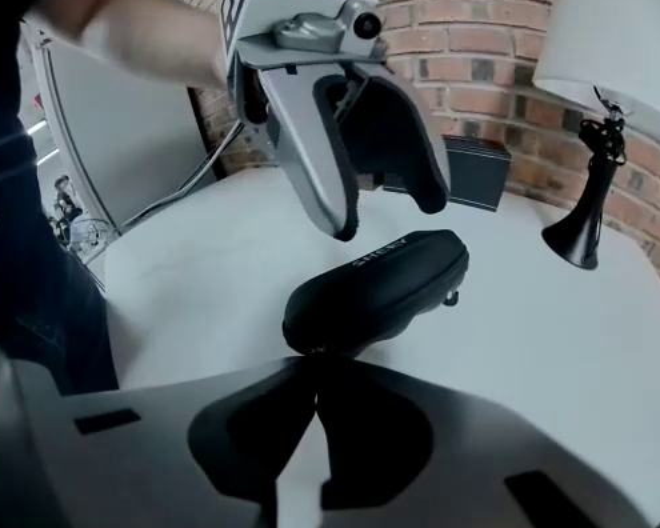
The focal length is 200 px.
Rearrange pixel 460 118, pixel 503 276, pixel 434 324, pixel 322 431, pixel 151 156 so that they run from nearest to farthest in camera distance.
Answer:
pixel 322 431
pixel 434 324
pixel 503 276
pixel 460 118
pixel 151 156

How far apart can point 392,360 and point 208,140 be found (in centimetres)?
117.8

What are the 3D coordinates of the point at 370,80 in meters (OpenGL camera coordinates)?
(0.026, 0.115, -0.099)

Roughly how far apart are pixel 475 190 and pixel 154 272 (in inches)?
21.66

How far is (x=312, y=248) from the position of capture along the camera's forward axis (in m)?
0.264

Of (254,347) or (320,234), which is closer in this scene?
(254,347)

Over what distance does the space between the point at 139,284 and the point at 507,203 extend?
66.0 cm

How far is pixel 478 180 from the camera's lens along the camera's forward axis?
264 millimetres

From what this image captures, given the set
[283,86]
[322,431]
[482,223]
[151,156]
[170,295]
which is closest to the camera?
[283,86]

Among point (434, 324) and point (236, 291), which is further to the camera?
point (236, 291)

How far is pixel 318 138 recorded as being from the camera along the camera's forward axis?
7.7 centimetres

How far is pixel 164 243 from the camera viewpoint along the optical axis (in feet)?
1.157

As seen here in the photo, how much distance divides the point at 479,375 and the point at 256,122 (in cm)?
24.2

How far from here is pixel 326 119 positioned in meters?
0.079

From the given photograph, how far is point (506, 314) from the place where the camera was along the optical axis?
150 mm

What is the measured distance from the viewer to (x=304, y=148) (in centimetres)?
7.6

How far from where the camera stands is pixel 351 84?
105 mm

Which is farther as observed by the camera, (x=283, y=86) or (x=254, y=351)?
(x=254, y=351)

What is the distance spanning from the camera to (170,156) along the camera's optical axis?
64.5 centimetres

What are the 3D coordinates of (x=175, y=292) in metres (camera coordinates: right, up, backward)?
(-0.209, -0.040, -0.231)

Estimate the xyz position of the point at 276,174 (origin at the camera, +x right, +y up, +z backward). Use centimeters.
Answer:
(-17.0, 28.9, -60.0)

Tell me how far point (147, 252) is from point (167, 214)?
24.8 centimetres

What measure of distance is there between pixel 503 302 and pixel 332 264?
0.183 m
